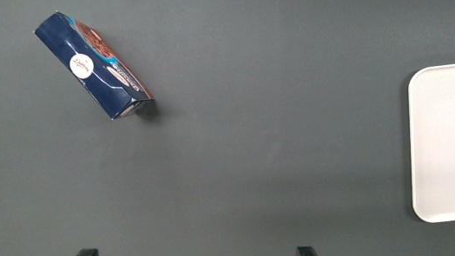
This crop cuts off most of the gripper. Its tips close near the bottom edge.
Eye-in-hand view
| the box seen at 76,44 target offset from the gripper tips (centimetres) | left 16.7 / up 12.8 / forward 28.6 |
